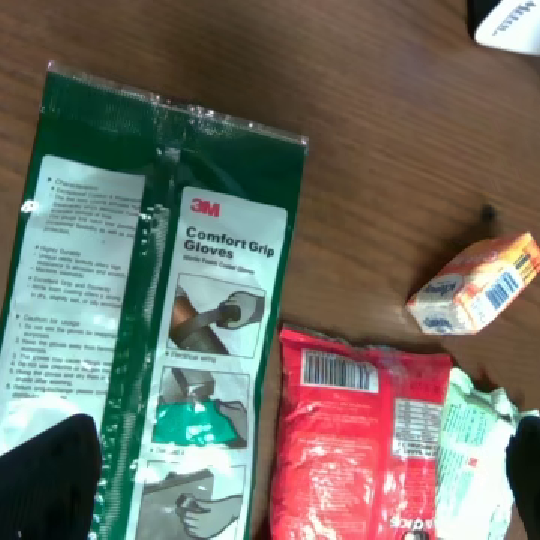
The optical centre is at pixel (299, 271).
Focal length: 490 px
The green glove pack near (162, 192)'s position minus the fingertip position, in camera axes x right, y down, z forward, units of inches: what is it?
-2.8, -2.9, 6.3
